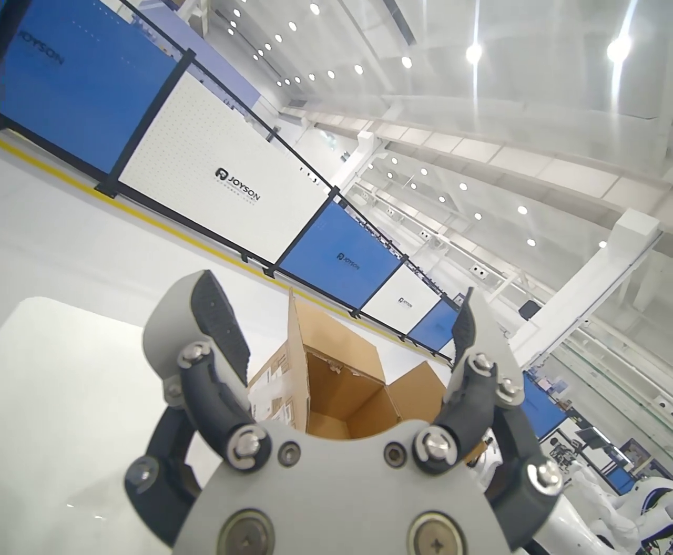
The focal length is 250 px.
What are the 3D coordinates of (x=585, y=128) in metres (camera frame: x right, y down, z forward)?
(6.866, -4.240, 6.477)

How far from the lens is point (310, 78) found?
1222.2 cm

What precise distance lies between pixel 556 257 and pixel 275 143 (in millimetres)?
10724

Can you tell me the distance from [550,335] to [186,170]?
330.90 inches

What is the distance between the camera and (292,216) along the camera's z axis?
8.521ft

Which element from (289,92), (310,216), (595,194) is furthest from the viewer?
(289,92)

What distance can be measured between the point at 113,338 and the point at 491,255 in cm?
1154.6

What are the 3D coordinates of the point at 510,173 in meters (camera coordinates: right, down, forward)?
(5.676, -3.541, 8.328)

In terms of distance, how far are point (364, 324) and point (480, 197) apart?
910.9 cm

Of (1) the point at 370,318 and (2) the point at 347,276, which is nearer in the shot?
(2) the point at 347,276

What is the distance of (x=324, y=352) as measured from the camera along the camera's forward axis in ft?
1.765

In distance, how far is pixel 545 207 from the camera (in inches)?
319.75

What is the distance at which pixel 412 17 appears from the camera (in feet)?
23.523

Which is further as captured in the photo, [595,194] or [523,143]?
[523,143]

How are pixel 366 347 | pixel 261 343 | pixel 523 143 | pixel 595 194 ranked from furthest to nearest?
pixel 523 143 → pixel 595 194 → pixel 261 343 → pixel 366 347

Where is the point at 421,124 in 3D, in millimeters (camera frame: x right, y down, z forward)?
(3383, -6589, 10631)

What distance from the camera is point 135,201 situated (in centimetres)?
197.0

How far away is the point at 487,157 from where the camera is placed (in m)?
8.693

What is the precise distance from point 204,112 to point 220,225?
3.044 ft

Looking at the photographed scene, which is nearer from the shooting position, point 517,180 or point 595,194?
point 595,194

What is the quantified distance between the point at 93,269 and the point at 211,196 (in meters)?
1.160

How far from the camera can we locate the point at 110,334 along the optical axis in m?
0.410

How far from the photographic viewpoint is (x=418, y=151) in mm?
11347
